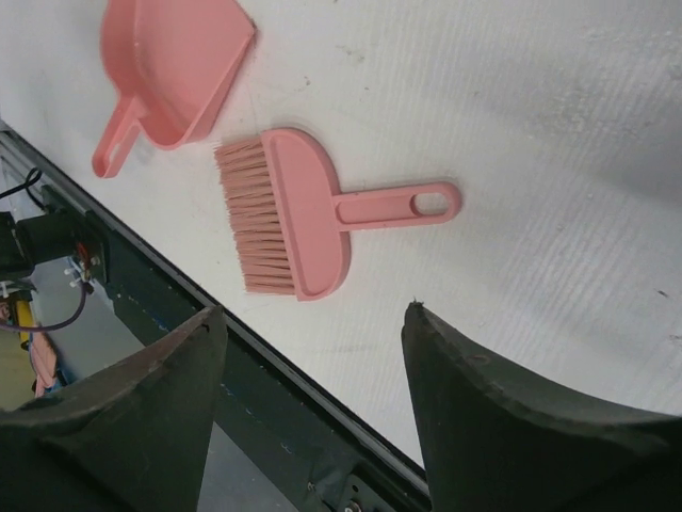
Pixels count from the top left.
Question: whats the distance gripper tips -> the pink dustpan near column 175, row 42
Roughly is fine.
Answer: 30 cm

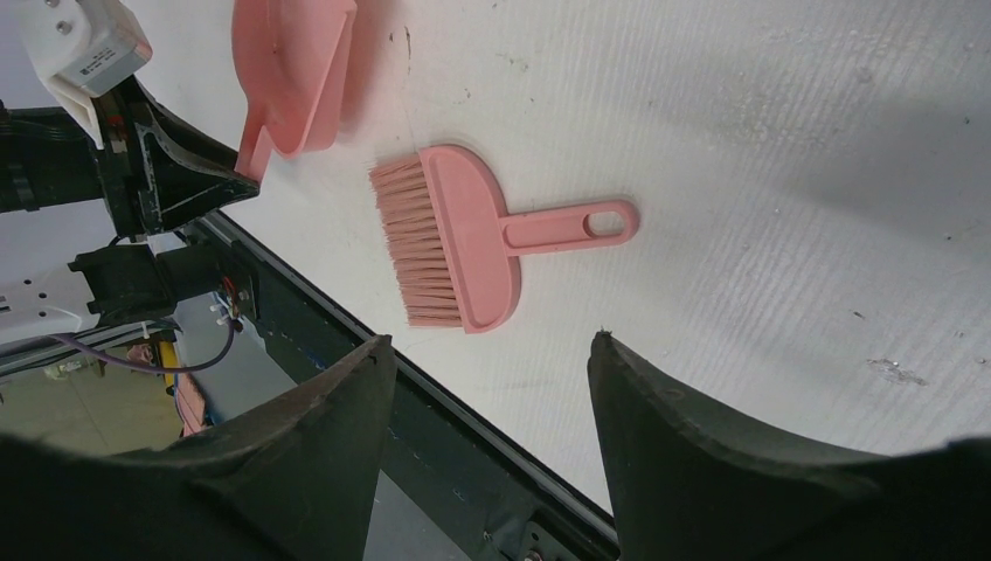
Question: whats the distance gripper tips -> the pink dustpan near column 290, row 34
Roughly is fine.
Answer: 33 cm

